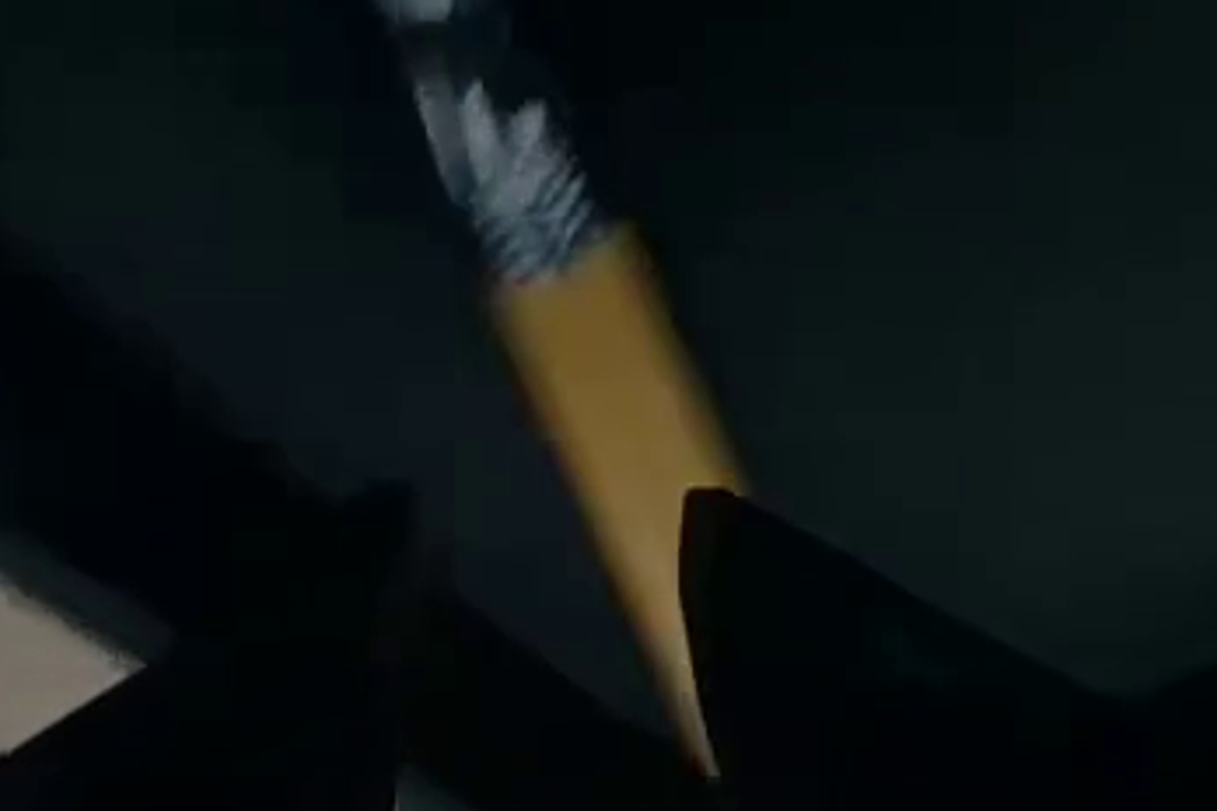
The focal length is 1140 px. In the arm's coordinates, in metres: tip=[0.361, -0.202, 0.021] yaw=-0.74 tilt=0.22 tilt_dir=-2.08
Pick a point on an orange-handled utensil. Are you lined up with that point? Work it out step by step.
Orange-handled utensil: pixel (613, 414)
Spot straight below the gripper: (548, 444)
Offset right in the image ≈ 0.007 m
Offset up in the image ≈ 0.005 m
Image right, in the arm's axes = (cos(yaw), sin(yaw)) = (cos(-0.74), sin(-0.74)) = (0.738, -0.674)
Image up, in the arm's axes = (-sin(yaw), cos(yaw)) = (0.674, 0.738)
Move = offset right × image right + offset up × image up = 0.007 × (0.738, -0.674) + 0.005 × (0.674, 0.738) = (0.009, -0.001) m
New position = tip + move = (0.361, -0.202) + (0.009, -0.001) = (0.370, -0.203) m
Distance to move = √(0.009² + (-0.001)²) = 0.009 m
Lined up (within 0.02 m)? 0.009 < 0.02, so yes
